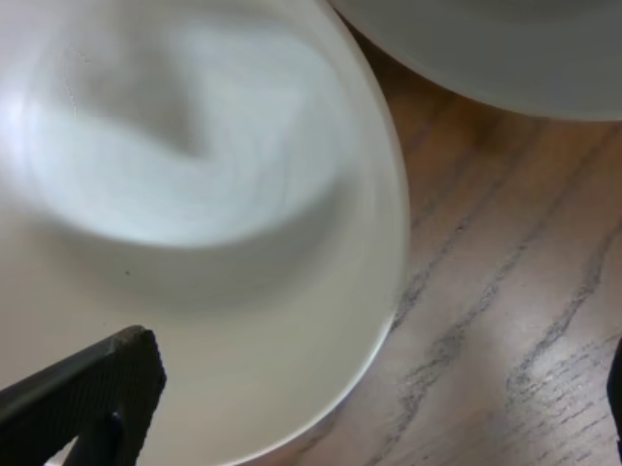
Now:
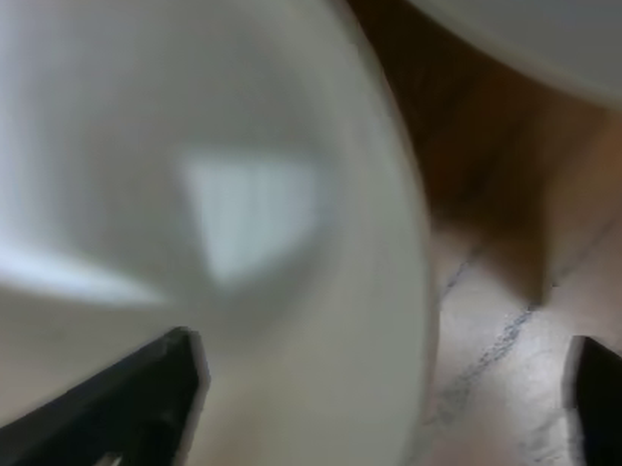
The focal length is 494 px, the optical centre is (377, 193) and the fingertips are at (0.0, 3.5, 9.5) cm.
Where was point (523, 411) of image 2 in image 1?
[507, 352]
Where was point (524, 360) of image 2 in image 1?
[504, 310]
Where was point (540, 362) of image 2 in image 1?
[517, 310]
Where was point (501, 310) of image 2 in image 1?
[482, 270]
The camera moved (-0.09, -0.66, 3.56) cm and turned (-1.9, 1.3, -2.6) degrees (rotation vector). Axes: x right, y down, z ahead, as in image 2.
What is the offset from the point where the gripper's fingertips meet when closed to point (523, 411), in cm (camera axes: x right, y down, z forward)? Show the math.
Match in image 1: (507, 352)
Lens distortion: small
With the camera's turn undone = (507, 352) rotated by (1.9, -1.3, 2.6) degrees = (487, 339)
Disparity in y = 339 - 411 = -72 px
Pixels from centre = 339 - 193 = 146 px
Depth = (focal length * move down - pixels from centre * move ahead) / disparity = (494 * (-0.66) - 146 * 3.56) / (-72) = (-326.04 - 519.76) / (-72) = -845.8 / (-72) = 11.7 cm
Right of the camera = (x - centre x) * depth / focal length = (523 - 377) * 11.7 / 494 = 3.5 cm
Down from the camera = (y - centre y) * depth / focal length = (411 - 193) * 11.7 / 494 = 5.2 cm
From the fingertips = (right, down, depth) - fingertips = (3.5, 5.2, 11.7) - (0.0, 3.5, 9.5) = (3.5, 1.7, 2.2) cm
Between the fingers? no
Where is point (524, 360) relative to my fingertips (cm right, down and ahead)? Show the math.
Match in image 1: (504, 310)
Lens distortion: small
With the camera's turn undone = (504, 310) rotated by (1.9, -1.3, 2.6) degrees = (486, 298)
Disparity in y = 298 - 360 = -62 px
Pixels from centre = 298 - 193 = 105 px
Depth = (focal length * move down - pixels from centre * move ahead) / disparity = (494 * (-0.66) - 105 * 3.56) / (-62) = (-326.04 - 373.8) / (-62) = -699.84 / (-62) = 11.3 cm
Right of the camera = (x - centre x) * depth / focal length = (524 - 377) * 11.3 / 494 = 3.4 cm
Down from the camera = (y - centre y) * depth / focal length = (360 - 193) * 11.3 / 494 = 3.8 cm
From the fingertips = (right, down, depth) - fingertips = (3.4, 3.8, 11.3) - (0.0, 3.5, 9.5) = (3.4, 0.3, 1.8) cm
Between the fingers? no
